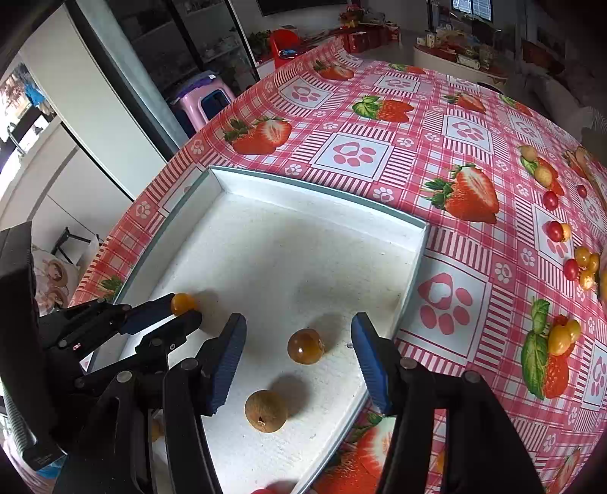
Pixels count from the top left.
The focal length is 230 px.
Is the glossy brown fruit seen at (305, 346) at less than 0.062 meters from the camera?
=> No.
Identify whichever of the spot at (341, 289) and the spot at (216, 124) lies farther from the camera. Tell me briefly.
=> The spot at (216, 124), by depth.
Compute the depth of the spot at (276, 317) in camera coordinates. Use m. Tell me briefly.
=> Estimated at 0.163 meters.
does the spot at (343, 347) exceed 0.06 meters in distance from the camera
=> Yes.
In the actual world, the spot at (341, 289) is how far from the glossy brown fruit seen at (305, 346), in m? Tell me briefly.
=> My estimate is 0.050 meters.
